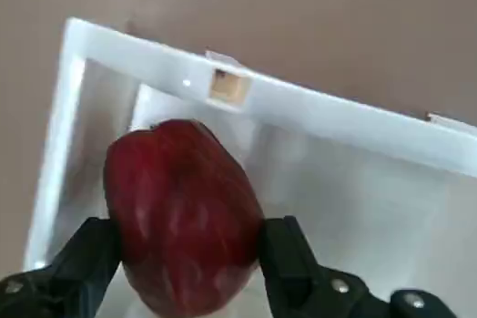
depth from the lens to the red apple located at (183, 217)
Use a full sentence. The distance between the lens and the red apple located at (183, 217) is 0.119 m.
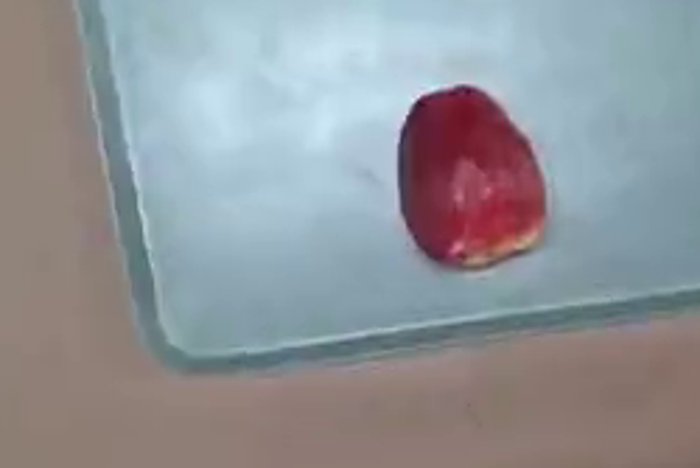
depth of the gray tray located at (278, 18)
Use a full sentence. The distance between the lens and the gray tray located at (278, 18) is 0.565 m.
